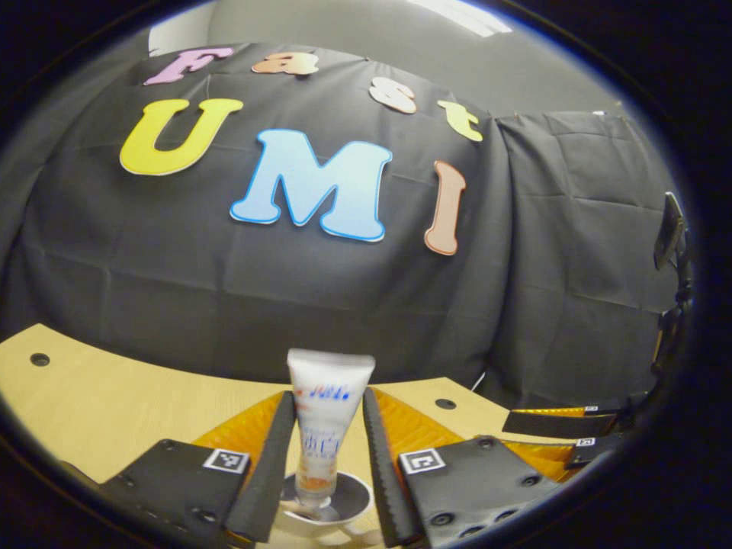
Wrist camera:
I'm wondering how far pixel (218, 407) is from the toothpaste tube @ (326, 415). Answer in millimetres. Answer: around 392mm
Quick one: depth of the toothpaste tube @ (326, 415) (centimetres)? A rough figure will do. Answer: around 9cm
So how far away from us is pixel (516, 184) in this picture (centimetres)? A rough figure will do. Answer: around 96cm
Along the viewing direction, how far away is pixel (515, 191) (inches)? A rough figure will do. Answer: around 38in
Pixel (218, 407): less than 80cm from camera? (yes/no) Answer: yes
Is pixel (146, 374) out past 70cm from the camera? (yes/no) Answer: no
